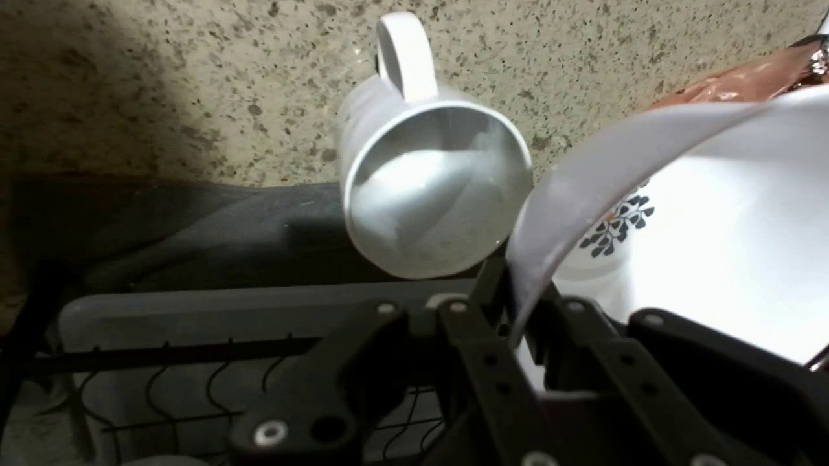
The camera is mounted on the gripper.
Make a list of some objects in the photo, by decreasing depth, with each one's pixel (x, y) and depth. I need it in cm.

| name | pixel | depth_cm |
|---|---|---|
| brown plastic bag | [804, 63] | 35.2 |
| white mug | [433, 178] | 33.9 |
| gray plastic tray | [154, 411] | 32.1 |
| black wire dish rack | [123, 406] | 31.0 |

